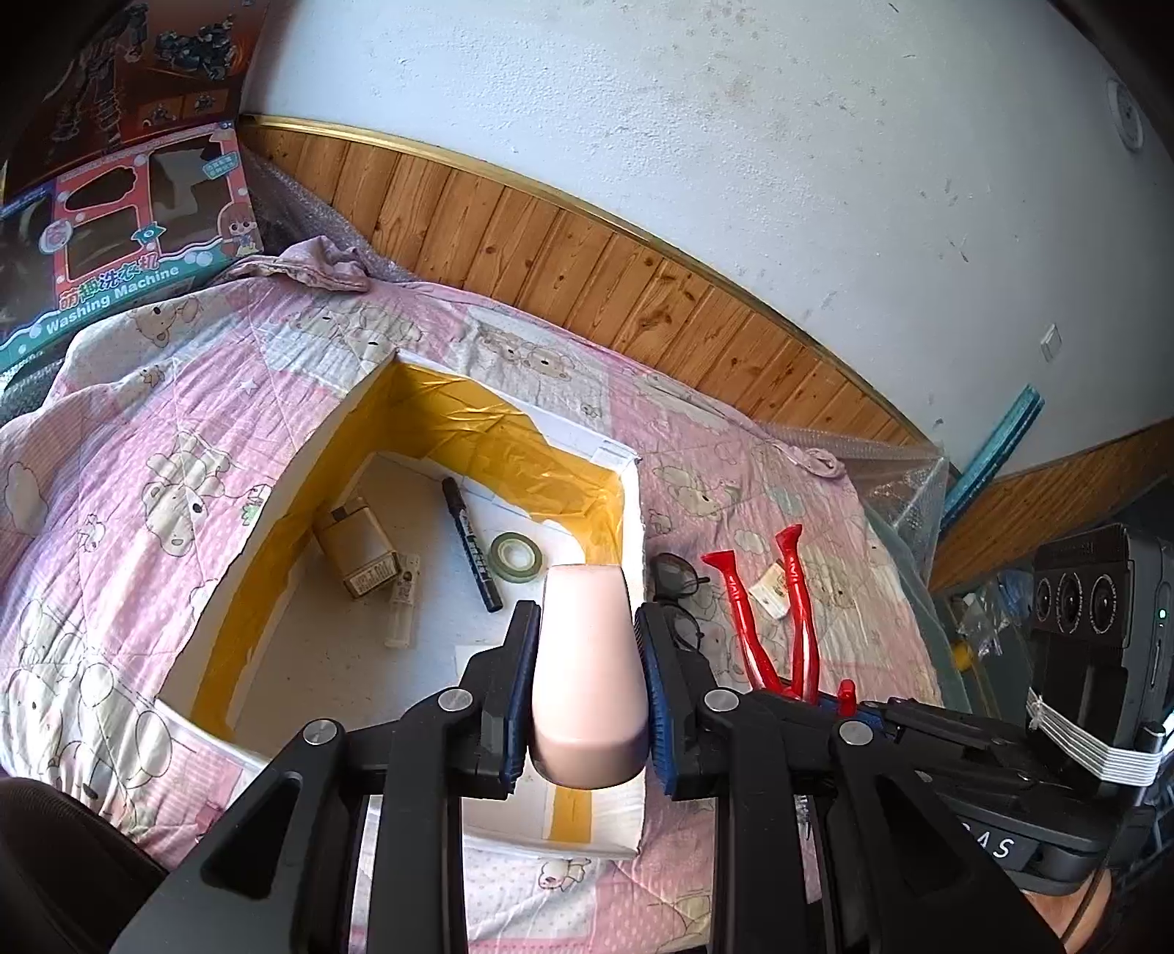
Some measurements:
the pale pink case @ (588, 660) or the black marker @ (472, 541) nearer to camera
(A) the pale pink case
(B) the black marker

(A) the pale pink case

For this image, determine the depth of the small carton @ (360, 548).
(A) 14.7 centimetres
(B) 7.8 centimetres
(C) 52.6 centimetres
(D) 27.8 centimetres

(D) 27.8 centimetres

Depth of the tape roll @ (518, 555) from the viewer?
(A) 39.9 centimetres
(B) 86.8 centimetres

(A) 39.9 centimetres

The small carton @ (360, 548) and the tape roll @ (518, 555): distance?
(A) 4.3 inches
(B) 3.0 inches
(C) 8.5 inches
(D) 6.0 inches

(D) 6.0 inches

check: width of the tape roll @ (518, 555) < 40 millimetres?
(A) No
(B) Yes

(A) No

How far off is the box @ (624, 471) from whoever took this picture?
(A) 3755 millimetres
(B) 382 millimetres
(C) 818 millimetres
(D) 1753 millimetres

(B) 382 millimetres

